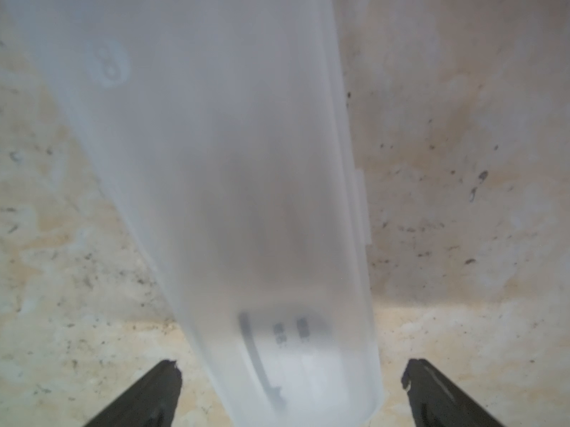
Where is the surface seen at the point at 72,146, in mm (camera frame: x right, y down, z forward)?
(-84, -25, 100)

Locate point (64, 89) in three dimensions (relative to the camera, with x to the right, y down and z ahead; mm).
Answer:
(-81, -43, 94)

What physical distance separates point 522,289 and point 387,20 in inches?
5.73

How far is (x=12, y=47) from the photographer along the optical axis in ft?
0.30

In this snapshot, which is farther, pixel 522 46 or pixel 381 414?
pixel 381 414

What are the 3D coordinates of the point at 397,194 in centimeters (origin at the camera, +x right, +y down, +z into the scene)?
(5.2, -0.8, 10.9)

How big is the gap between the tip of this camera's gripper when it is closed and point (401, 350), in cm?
8.4

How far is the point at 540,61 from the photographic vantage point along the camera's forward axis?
0.10m

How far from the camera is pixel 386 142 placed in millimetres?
102

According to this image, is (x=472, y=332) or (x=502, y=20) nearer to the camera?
(x=502, y=20)

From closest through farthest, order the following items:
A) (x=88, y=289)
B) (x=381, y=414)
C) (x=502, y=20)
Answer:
1. (x=502, y=20)
2. (x=88, y=289)
3. (x=381, y=414)

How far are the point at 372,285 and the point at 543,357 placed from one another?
12.5 centimetres

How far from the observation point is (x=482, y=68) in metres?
0.10

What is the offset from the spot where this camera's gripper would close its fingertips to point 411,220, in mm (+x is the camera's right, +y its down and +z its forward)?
(56, -51, 19)

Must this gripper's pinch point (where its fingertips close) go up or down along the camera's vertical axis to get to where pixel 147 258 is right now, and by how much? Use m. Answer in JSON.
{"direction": "up", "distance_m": 0.035}

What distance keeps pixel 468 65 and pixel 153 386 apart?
15.8 centimetres

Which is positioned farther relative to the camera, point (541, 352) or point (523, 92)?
point (541, 352)

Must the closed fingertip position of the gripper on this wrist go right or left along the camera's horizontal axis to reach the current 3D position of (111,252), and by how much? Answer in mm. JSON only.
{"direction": "left", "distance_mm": 84}

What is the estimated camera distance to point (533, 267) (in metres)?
0.12

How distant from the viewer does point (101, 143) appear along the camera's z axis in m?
0.10

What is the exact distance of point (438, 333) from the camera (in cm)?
13.4

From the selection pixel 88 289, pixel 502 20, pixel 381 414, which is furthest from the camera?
pixel 381 414

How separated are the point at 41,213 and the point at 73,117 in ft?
0.14

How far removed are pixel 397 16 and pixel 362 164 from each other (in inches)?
2.02

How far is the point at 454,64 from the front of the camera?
0.313 ft

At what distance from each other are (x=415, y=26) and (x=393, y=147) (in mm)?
41

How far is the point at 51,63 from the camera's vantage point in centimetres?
9.2
